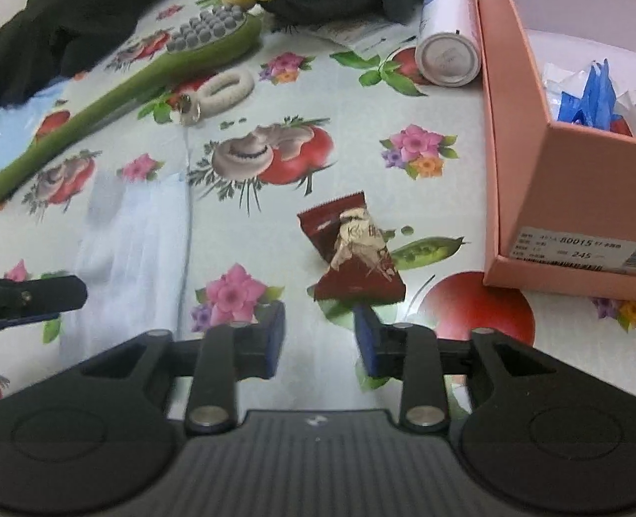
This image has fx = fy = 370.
The 3D distance between the surface at (334, 338) and the surface at (392, 291) comes to 4 centimetres.
The estimated depth of the surface at (329, 238) from the camera is 20 centimetres.
The surface at (334, 338) sits 21 centimetres from the camera.
The camera is separated from the surface at (165, 356) by 8 centimetres.
Along the camera's viewing axis, the surface at (436, 302) is 20 centimetres out.
Relative to the camera, the surface at (188, 96) sits at a depth of 32 centimetres.
In this image, the depth of the surface at (134, 107) is roughly 37 centimetres.
